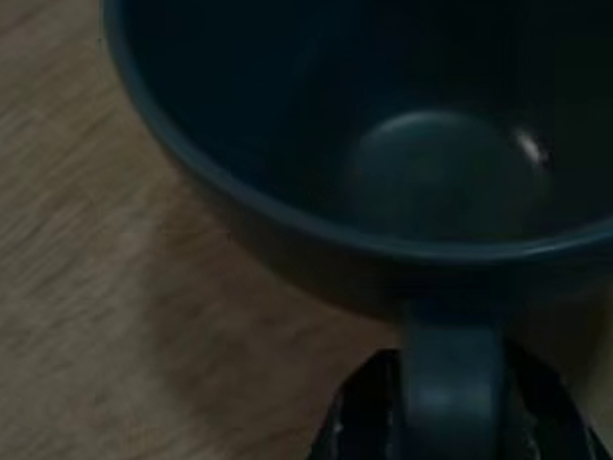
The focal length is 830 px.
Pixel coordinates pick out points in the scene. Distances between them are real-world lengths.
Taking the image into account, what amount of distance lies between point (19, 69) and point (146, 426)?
10.2 cm

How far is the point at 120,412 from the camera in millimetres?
167

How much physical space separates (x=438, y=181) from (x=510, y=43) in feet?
0.100

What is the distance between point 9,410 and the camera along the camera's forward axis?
0.169 meters

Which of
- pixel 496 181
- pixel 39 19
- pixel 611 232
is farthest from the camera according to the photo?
pixel 39 19

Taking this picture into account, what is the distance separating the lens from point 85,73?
0.213 m

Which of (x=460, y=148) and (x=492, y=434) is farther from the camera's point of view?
(x=460, y=148)

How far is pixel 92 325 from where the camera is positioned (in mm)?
177

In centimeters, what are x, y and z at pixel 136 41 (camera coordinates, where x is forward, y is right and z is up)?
(11.0, -2.2, 2.4)

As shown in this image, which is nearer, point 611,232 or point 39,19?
point 611,232

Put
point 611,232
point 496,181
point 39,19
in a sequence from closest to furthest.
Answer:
point 611,232 < point 496,181 < point 39,19

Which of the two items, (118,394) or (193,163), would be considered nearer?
(193,163)

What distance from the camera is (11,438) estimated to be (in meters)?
0.166

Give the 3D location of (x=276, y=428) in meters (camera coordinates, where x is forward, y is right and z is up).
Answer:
(0.164, -0.006, -0.039)

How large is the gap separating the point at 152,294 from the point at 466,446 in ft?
0.344

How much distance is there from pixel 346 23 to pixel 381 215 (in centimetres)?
3.7

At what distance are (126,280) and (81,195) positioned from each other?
26 millimetres

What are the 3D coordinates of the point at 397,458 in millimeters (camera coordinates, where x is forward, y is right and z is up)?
(82, 9, -23)

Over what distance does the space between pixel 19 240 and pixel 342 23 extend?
0.289 feet

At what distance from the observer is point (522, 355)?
98mm

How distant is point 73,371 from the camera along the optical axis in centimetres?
17.2

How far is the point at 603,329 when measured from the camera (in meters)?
0.168

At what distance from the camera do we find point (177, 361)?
0.563 ft
